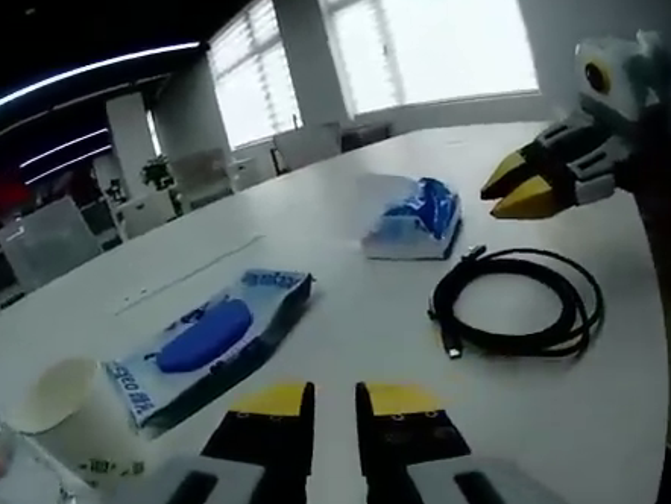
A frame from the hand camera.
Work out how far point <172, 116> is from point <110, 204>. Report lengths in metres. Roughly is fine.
Roughly 3.9 metres.
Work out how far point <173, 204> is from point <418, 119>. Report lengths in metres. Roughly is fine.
Roughly 2.5 metres.
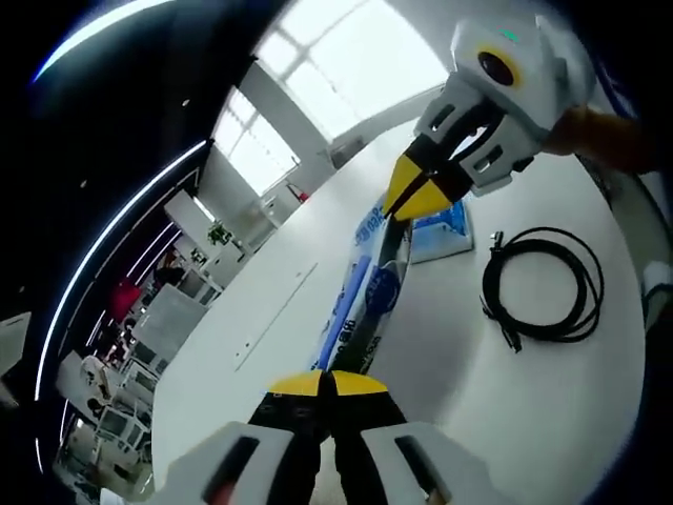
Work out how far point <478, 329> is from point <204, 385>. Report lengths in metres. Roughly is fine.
Roughly 0.6 metres.
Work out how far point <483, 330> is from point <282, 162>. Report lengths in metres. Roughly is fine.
Roughly 3.8 metres.
